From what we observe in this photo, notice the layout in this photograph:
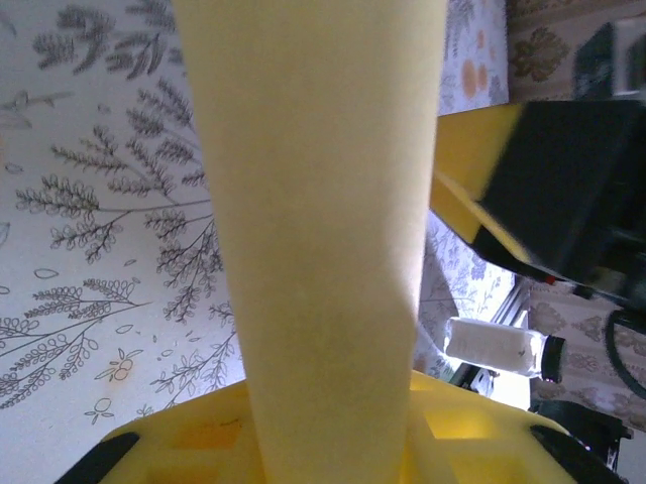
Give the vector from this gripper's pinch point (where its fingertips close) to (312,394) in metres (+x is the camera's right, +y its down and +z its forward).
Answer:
(-0.004, -0.013, -0.038)

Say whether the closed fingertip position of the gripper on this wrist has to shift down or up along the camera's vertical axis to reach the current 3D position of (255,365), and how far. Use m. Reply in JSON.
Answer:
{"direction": "up", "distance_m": 0.017}

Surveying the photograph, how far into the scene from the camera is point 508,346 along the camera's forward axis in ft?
1.22

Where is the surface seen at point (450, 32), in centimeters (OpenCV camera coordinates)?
(11.8, -20.0, 37.2)

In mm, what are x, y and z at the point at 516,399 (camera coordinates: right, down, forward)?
(315, 261, 647)

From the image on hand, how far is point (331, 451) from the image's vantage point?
0.198 feet

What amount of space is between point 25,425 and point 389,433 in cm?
14.2

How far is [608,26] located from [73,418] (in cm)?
28.8

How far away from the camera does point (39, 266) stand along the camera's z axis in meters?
0.14

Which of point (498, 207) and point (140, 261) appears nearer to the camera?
point (498, 207)

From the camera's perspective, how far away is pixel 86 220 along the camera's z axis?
0.483 ft

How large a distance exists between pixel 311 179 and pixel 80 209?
5.32 inches

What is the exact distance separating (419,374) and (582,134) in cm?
9.5

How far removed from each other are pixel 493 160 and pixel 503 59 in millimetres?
447

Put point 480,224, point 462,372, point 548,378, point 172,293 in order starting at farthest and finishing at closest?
point 462,372, point 548,378, point 480,224, point 172,293

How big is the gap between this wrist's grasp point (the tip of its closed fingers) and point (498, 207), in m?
0.08

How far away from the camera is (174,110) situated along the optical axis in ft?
0.56

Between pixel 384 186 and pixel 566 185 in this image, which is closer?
pixel 384 186

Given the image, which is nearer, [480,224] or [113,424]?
[113,424]

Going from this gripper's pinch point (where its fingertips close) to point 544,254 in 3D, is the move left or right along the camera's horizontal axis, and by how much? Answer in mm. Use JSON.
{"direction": "right", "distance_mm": 70}

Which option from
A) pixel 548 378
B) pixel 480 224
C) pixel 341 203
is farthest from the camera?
pixel 548 378

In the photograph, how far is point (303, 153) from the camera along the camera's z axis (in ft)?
0.14

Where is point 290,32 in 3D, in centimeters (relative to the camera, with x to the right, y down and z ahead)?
(-0.4, -2.1, 3.9)

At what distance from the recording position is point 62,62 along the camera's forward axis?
0.14 meters

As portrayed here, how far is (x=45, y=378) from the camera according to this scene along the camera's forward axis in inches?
5.55

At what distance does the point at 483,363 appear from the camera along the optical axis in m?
0.39

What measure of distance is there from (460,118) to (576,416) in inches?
14.21
